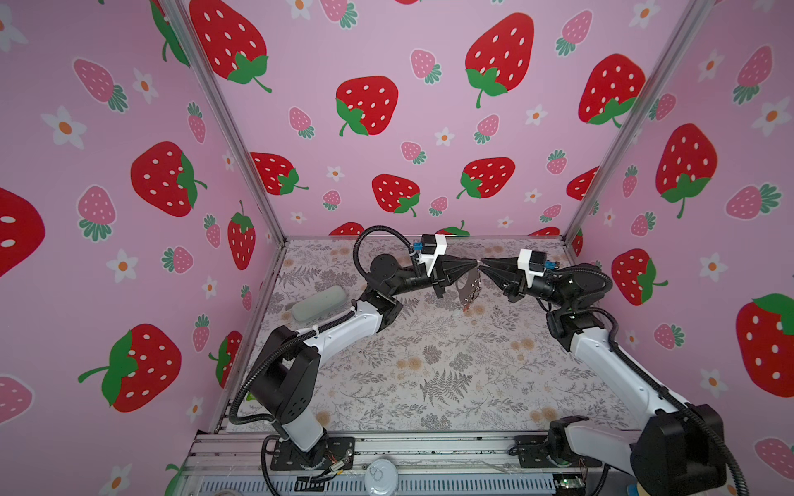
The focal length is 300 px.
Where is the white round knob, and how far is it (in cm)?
(381, 476), 67.7 cm
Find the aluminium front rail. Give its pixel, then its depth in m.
(214, 453), 0.769 m
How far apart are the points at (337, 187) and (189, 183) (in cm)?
45.2
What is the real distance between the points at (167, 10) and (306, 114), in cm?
34.7
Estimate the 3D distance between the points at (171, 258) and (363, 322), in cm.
49.8
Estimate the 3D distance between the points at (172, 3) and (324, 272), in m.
0.79
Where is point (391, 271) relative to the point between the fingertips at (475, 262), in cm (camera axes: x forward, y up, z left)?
-6.9, -1.8, 17.9
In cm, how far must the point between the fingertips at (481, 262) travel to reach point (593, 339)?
25.4
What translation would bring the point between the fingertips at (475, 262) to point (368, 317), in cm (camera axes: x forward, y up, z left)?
-6.1, -10.9, 22.6
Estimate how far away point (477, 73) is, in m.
0.82
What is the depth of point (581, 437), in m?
0.61
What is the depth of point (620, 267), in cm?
97.3
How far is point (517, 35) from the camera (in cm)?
75.2
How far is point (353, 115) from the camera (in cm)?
90.3
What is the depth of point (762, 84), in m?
0.58
